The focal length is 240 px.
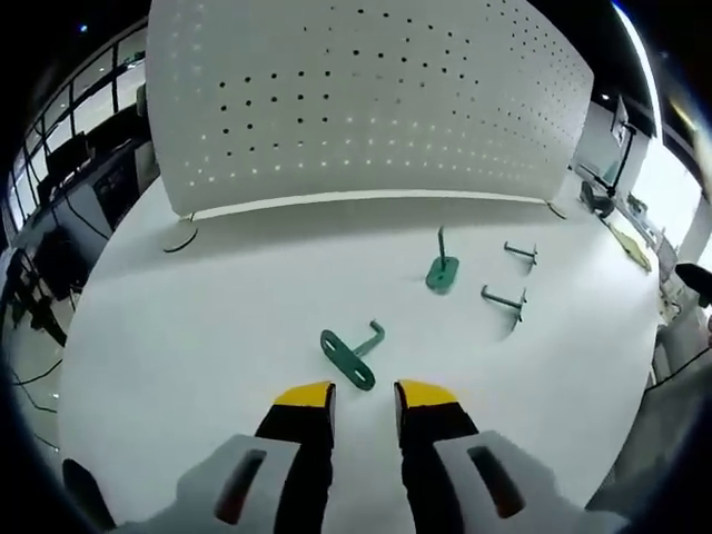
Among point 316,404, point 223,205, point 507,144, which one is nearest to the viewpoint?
point 316,404

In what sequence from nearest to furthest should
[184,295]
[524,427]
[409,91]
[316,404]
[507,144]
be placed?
1. [316,404]
2. [524,427]
3. [184,295]
4. [409,91]
5. [507,144]

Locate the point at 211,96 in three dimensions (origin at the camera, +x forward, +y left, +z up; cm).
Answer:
(14.2, 14.3, 16.9)

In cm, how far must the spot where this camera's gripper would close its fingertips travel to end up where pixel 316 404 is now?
4.4

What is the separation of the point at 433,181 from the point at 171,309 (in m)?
0.339

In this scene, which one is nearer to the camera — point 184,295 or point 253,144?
point 184,295

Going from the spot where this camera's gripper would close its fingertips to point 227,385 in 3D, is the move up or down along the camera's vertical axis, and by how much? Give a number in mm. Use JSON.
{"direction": "down", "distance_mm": 22}

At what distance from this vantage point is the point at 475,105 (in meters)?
0.218

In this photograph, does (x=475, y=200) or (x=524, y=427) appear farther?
(x=475, y=200)

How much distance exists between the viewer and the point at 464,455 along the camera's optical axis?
0.048m

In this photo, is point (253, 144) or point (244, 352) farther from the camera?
point (253, 144)

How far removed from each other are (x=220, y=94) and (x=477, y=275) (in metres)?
0.310

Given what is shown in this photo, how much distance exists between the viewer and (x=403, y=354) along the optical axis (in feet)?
0.495

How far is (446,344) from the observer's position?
0.520 ft

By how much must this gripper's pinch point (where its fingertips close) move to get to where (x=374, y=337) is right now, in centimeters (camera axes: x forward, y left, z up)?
(3.2, -1.1, 0.6)

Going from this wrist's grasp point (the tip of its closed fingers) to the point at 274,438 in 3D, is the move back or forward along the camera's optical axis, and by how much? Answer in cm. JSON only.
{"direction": "back", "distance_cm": 6.4}

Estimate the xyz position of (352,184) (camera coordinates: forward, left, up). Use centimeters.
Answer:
(27.1, 1.1, 10.7)

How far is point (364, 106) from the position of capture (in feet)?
0.661

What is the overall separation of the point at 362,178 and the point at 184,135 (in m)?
0.215

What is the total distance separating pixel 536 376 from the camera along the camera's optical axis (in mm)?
138

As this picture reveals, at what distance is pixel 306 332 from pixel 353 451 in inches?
3.37

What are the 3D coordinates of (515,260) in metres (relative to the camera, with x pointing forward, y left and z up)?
(0.235, -0.183, 0.014)

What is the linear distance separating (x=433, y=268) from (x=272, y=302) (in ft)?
0.460

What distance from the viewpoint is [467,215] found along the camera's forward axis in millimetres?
291

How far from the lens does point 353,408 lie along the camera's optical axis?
12.3 centimetres

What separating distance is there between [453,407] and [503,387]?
0.097m

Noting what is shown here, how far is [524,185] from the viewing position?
13.63 inches
